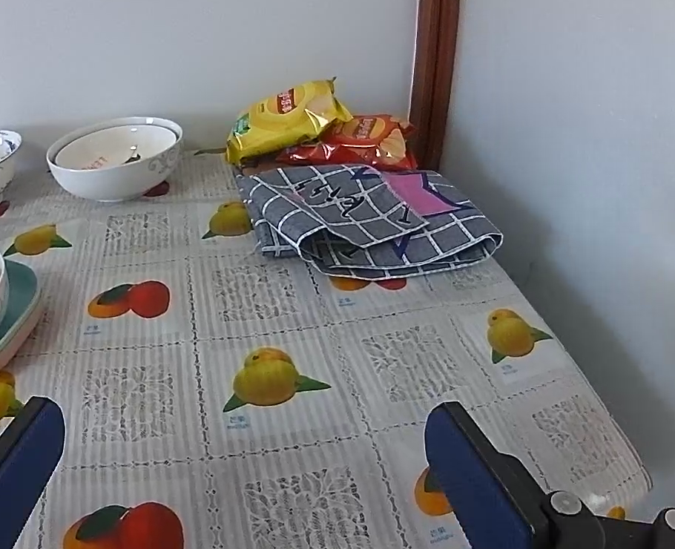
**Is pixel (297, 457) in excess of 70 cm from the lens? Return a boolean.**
false

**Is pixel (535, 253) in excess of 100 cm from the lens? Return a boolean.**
false

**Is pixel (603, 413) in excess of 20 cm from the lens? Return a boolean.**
true

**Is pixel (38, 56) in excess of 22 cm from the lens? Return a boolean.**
true

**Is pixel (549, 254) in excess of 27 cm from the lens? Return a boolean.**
true

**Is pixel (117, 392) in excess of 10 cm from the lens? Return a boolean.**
true

